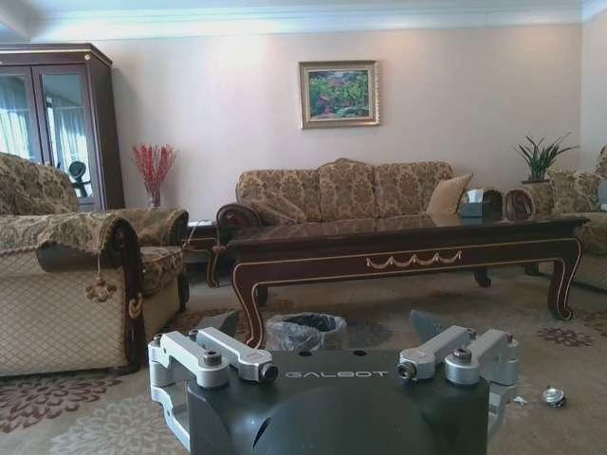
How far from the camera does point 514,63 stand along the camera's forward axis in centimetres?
379.7

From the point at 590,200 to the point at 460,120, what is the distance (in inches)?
65.09

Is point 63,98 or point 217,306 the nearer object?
point 217,306

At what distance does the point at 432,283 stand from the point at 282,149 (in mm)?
1933

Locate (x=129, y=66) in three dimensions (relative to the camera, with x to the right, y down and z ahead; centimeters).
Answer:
(-165.7, -157.0, 350.2)

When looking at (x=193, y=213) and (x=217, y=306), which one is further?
(x=193, y=213)

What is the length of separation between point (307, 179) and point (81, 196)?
6.522 ft

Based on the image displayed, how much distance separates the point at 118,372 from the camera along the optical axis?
1.513 m

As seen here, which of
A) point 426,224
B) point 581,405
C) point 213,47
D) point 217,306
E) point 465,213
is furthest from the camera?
point 213,47

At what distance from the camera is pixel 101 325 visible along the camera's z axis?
146.2 centimetres

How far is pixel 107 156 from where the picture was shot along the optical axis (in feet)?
10.808

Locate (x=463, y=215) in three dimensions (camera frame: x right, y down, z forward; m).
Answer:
(0.895, -0.098, 2.108)

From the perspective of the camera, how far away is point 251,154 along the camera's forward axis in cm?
366.4

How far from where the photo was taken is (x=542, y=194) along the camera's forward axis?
8.603 feet

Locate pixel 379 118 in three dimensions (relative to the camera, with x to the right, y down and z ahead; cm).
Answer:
(74.8, -114.1, 373.4)

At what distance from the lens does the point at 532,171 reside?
367.2 cm

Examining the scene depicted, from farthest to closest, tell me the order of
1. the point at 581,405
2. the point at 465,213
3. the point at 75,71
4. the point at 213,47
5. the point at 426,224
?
the point at 213,47 → the point at 75,71 → the point at 465,213 → the point at 426,224 → the point at 581,405

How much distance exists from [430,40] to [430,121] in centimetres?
80.5

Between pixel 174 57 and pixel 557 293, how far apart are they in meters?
3.594

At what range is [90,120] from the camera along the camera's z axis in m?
3.132

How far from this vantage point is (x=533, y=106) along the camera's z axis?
3.843m

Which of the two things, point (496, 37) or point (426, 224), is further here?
point (496, 37)

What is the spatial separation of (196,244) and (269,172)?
3.260 ft
